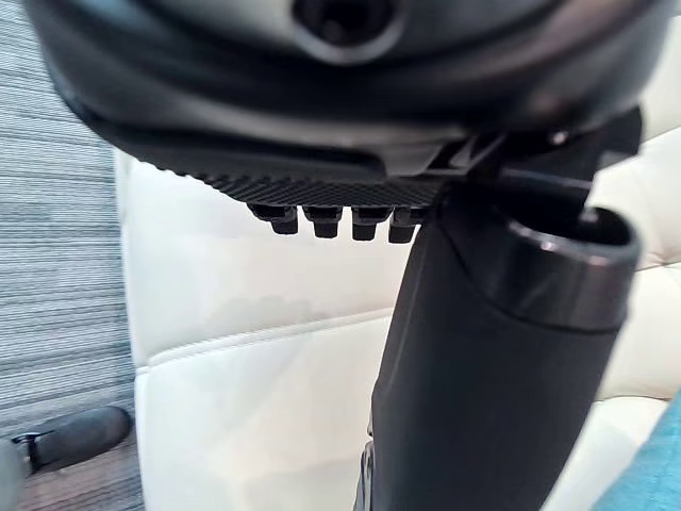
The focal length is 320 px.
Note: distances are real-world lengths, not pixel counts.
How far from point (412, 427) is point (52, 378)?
24.43 inches

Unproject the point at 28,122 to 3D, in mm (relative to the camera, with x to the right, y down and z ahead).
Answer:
(-556, -257, 526)

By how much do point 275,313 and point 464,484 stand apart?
217mm

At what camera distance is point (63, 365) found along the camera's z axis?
474 millimetres

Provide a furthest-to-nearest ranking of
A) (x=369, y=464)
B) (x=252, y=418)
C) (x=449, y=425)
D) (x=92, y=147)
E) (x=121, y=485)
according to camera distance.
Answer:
(x=92, y=147) → (x=121, y=485) → (x=252, y=418) → (x=369, y=464) → (x=449, y=425)

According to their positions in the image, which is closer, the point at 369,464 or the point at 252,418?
the point at 369,464

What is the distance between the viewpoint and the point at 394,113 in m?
0.045

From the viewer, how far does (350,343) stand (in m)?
0.281

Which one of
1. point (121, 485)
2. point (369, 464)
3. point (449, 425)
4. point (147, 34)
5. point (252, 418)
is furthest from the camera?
point (121, 485)

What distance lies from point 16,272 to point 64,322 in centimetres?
10.2

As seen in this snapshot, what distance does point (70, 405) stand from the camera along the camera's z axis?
469mm

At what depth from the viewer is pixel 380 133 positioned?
48 mm

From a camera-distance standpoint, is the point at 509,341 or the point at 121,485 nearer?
the point at 509,341

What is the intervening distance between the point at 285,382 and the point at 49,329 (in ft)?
1.532

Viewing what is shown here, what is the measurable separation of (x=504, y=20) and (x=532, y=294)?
3.4 centimetres

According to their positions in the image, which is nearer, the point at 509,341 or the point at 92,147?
the point at 509,341

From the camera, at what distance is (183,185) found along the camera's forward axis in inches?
9.83

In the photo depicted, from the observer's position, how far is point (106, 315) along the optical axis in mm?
517

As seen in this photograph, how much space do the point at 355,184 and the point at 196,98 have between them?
0.033 metres

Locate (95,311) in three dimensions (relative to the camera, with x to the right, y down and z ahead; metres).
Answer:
(-0.417, 0.061, 0.510)

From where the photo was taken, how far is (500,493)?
61 millimetres

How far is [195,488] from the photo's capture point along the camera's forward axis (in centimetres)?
21.0

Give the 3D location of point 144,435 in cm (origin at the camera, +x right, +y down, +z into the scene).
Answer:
(-14.3, 11.1, 21.6)
